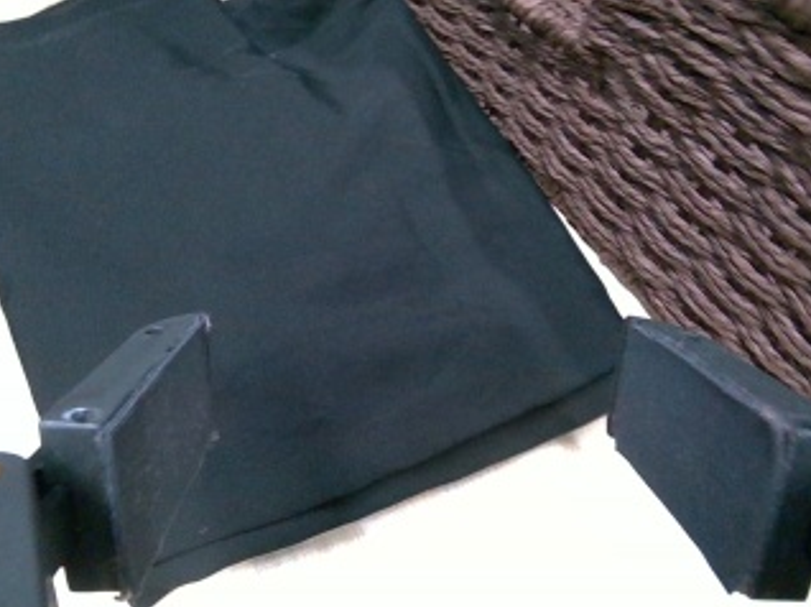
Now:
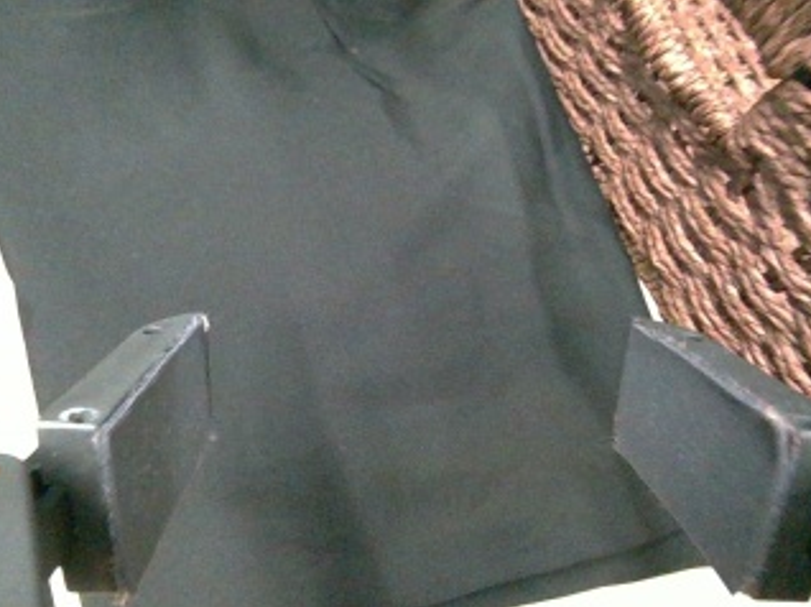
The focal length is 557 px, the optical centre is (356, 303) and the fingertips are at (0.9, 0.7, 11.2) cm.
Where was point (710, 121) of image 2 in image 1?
[562, 38]
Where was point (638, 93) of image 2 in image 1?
[509, 41]
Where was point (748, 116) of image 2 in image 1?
[585, 21]
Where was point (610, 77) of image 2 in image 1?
[486, 36]
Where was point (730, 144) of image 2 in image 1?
[578, 48]
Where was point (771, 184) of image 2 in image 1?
[616, 72]
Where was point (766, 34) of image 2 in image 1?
out of view
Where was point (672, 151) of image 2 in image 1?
[543, 76]
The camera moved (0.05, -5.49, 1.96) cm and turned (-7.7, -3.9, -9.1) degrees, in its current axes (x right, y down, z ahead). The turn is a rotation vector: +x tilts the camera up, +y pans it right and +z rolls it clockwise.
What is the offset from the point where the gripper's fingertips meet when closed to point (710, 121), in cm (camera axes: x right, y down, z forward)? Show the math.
Match in image 1: (562, 38)
Lens distortion: small
Without the rotation = (562, 38) rotated by (7.7, 3.9, 9.1) degrees = (674, -27)
Shift in y = -27 - 121 = -148 px
Pixels from centre = -27 - 303 = -330 px
Depth = (focal length * move down - pixels from centre * move ahead) / shift = (557 * (-5.49) - (-330) * 1.96) / (-148) = (-3057.93 - (-646.8)) / (-148) = -2411.13 / (-148) = 16.3 cm
Right of the camera: about 10.5 cm
Down from the camera: about -5.4 cm
Offset = (right, down, depth) - fingertips = (10.5, -5.4, 16.3) - (0.9, 0.7, 11.2) = (9.6, -6.1, 5.1) cm
Between the fingers? no
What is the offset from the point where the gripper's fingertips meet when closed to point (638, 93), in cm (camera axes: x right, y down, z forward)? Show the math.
Match in image 1: (509, 41)
Lens distortion: small
Without the rotation = (509, 41) rotated by (7.7, 3.9, 9.1) degrees = (614, -31)
Shift in y = -31 - 93 = -124 px
Pixels from centre = -31 - 303 = -334 px
Depth = (focal length * move down - pixels from centre * move ahead) / shift = (557 * (-5.49) - (-334) * 1.96) / (-124) = (-3057.93 - (-654.64)) / (-124) = -2403.29 / (-124) = 19.4 cm
Right of the camera = (x - centre x) * depth / focal length = (638 - 356) * 19.4 / 557 = 9.8 cm
Down from the camera = (y - centre y) * depth / focal length = (93 - 303) * 19.4 / 557 = -7.3 cm
Offset = (right, down, depth) - fingertips = (9.8, -7.3, 19.4) - (0.9, 0.7, 11.2) = (8.9, -8.0, 8.2) cm
Between the fingers? no
